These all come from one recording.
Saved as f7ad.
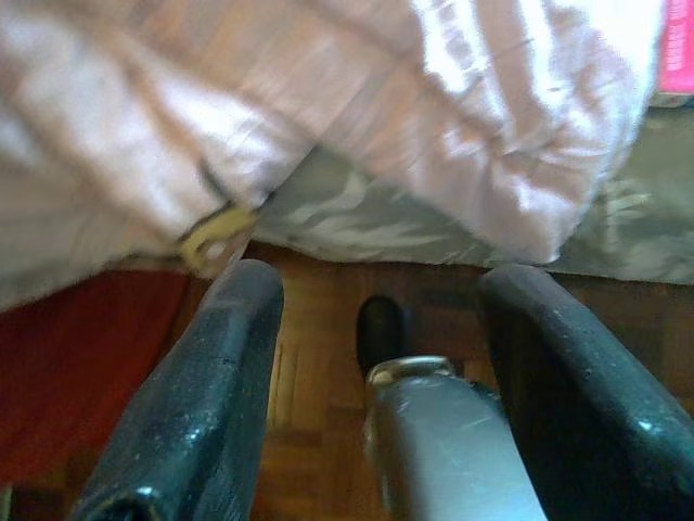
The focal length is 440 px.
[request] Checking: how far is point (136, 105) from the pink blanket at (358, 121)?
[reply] Around 4.4 inches
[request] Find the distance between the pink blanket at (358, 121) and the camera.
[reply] Around 9.1 inches
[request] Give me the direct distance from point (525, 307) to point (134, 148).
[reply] Around 8.1 inches
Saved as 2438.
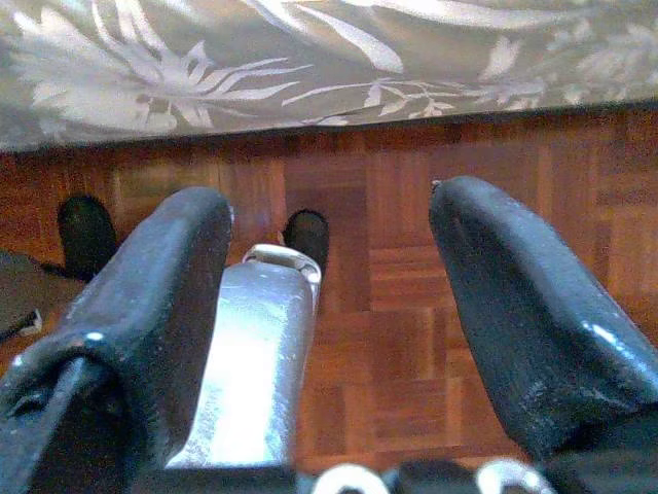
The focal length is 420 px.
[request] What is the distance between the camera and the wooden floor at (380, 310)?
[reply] Around 27.7 inches
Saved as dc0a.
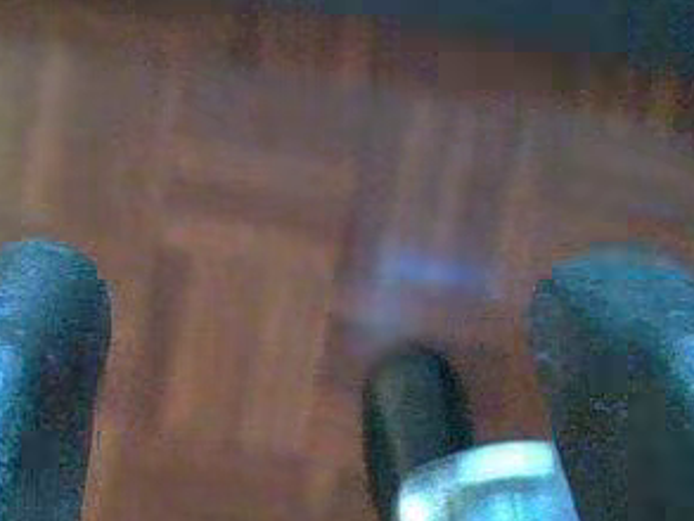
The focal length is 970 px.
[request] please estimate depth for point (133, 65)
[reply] Around 26.1 inches
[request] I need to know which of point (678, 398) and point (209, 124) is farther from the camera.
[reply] Point (209, 124)
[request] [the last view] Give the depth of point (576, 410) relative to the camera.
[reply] Around 3.8 inches
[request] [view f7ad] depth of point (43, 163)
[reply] Around 8.6 inches
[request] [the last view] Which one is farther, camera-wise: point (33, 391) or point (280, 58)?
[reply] Point (280, 58)
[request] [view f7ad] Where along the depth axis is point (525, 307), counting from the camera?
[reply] Around 3.1 inches
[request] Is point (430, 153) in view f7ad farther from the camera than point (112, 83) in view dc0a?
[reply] Nope
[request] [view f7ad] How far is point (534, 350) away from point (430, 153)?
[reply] Around 7.3 inches
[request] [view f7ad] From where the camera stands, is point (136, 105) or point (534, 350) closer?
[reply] Point (534, 350)
